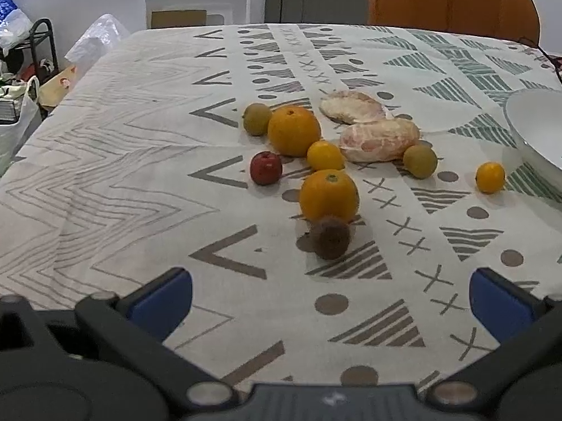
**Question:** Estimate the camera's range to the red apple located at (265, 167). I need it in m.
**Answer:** 0.291

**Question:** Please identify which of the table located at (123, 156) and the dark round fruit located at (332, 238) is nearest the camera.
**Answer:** dark round fruit

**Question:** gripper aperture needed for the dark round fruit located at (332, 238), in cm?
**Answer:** 2.4

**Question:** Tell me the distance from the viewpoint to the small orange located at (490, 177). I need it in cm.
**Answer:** 30.6

